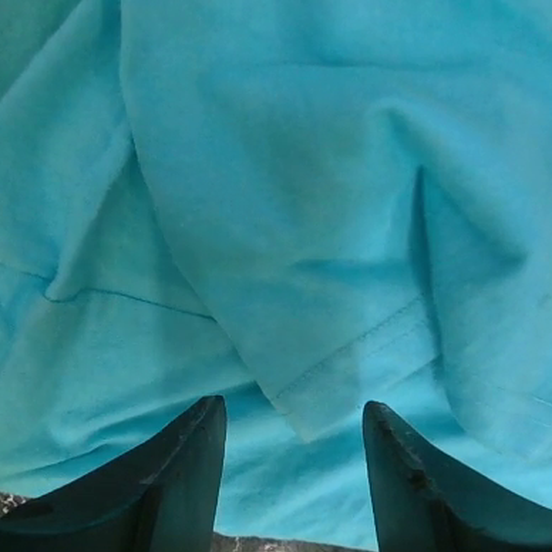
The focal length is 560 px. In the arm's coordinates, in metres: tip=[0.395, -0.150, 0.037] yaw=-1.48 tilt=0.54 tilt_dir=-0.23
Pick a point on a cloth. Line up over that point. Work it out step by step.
Cloth: pixel (467, 214)
Spot straight below the gripper: (285, 396)
Error right in the image ~ 0.040 m
Error up in the image ~ 0.055 m
Image right, in the arm's axes = (cos(yaw), sin(yaw)) = (cos(-1.48), sin(-1.48)) = (0.091, -0.996)
Image up, in the arm's axes = (-sin(yaw), cos(yaw)) = (0.996, 0.091)
Move = error right * image right + error up * image up = 0.040 * (0.091, -0.996) + 0.055 * (0.996, 0.091) = (0.058, -0.035) m
Target = tip + move = (0.395, -0.150) + (0.058, -0.035) = (0.453, -0.185) m
Length of the move = sqrt(0.058**2 + (-0.035)**2) = 0.068 m
Lined up before moving (within 0.02 m)? 0.068 >= 0.02, so no
